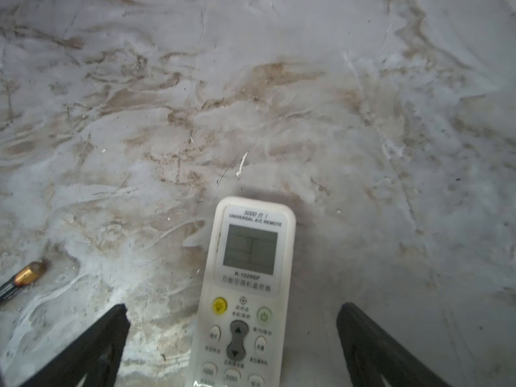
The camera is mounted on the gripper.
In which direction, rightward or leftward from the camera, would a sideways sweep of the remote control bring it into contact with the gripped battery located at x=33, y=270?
leftward
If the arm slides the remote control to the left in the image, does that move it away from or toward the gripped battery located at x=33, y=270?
toward
